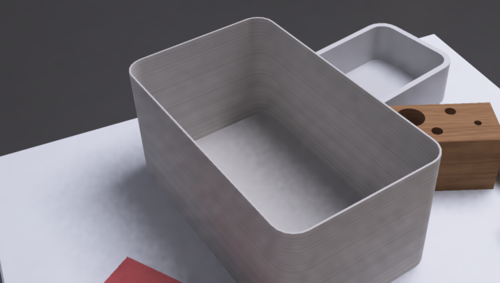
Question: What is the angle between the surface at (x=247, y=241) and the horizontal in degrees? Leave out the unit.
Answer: 90

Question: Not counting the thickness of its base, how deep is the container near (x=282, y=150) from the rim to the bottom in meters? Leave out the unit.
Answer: 0.126

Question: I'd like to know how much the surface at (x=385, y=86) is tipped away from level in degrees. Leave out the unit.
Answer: 0

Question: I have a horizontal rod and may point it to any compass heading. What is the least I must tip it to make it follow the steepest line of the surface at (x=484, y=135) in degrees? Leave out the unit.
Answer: 0

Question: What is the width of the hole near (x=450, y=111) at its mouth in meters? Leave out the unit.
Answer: 0.011

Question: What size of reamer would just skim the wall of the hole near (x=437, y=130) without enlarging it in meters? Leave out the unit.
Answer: 0.011

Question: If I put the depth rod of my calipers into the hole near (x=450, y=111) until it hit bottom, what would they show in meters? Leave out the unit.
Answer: 0.007

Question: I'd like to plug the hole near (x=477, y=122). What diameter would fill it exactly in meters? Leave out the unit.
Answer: 0.007

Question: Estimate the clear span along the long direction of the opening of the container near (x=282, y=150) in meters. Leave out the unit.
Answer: 0.264

